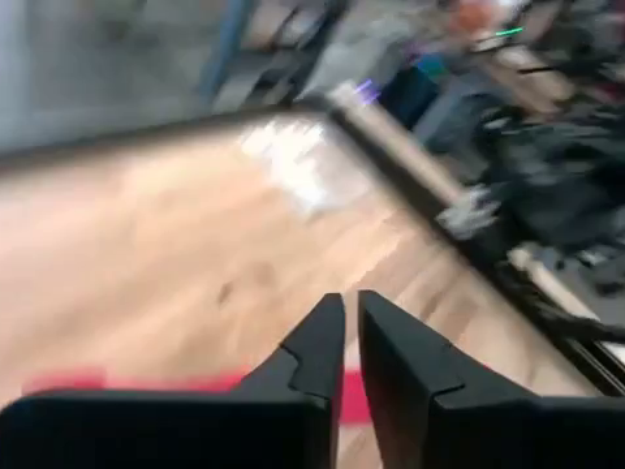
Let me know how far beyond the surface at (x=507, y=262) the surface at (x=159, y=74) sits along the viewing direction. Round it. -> About 132 cm.
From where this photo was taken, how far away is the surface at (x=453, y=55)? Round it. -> About 197 cm.
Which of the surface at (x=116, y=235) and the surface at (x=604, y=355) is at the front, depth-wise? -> The surface at (x=116, y=235).
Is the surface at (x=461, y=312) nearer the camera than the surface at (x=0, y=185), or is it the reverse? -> The surface at (x=0, y=185).
